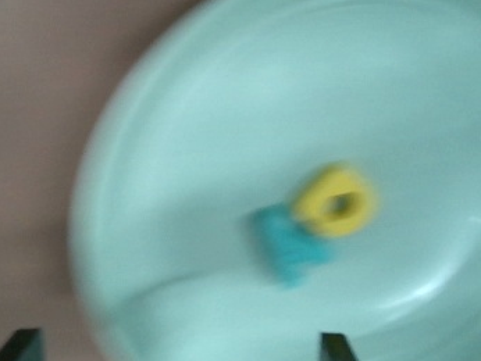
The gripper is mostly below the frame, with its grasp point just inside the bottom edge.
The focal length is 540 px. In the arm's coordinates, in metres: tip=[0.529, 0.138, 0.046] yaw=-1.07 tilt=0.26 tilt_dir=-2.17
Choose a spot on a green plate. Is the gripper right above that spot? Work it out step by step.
Green plate: at (439, 96)
Spot straight below the gripper: (176, 273)
Gap right in the image ≈ 0.099 m
Gap up in the image ≈ 0.064 m
Image right, in the arm's axes = (cos(yaw), sin(yaw)) = (cos(-1.07), sin(-1.07)) = (0.480, -0.877)
Image up, in the arm's axes = (-sin(yaw), cos(yaw)) = (0.877, 0.480)
Move = gap right * image right + gap up * image up = 0.099 * (0.480, -0.877) + 0.064 * (0.877, 0.480) = (0.104, -0.056) m
New position = tip + move = (0.529, 0.138) + (0.104, -0.056) = (0.633, 0.082) m
Distance to move = sqrt(0.104^2 + (-0.056)^2) = 0.118 m
Lined up (within 0.02 m)? 0.118 >= 0.02, so no
